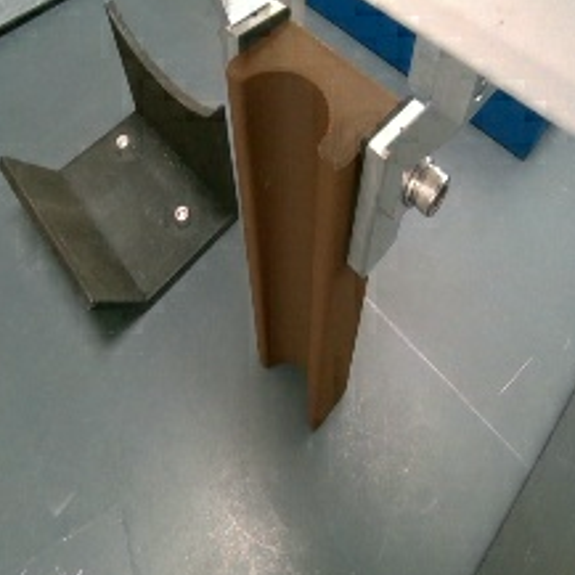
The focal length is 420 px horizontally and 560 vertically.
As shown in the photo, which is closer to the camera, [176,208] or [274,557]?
[274,557]

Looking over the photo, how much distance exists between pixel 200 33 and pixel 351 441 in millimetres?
309

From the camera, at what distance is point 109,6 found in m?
0.275

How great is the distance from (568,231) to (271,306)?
216 millimetres

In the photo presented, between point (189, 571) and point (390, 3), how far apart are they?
205mm

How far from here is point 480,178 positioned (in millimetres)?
304

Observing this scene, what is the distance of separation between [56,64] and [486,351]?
15.41 inches

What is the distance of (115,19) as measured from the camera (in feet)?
0.904

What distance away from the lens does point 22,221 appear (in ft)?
0.968

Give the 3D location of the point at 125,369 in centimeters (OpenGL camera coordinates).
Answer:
(-9.7, -3.7, -24.8)

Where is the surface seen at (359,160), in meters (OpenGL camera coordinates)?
(0.019, 0.025, -0.109)

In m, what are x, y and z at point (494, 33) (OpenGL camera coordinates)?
(0.033, 0.031, -0.066)

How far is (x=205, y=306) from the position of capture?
0.869 ft

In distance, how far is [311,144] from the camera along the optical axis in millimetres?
136

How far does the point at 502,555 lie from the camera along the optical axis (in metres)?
0.195

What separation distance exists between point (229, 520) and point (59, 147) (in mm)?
255

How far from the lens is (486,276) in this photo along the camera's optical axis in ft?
0.885

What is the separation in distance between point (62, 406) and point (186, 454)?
7.8 cm

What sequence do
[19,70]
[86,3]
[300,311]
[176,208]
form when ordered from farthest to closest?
[86,3] > [19,70] > [176,208] > [300,311]

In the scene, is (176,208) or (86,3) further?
(86,3)

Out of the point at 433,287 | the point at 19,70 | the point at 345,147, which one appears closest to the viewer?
the point at 345,147

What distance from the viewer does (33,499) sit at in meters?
0.219

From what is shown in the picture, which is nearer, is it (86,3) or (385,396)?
(385,396)
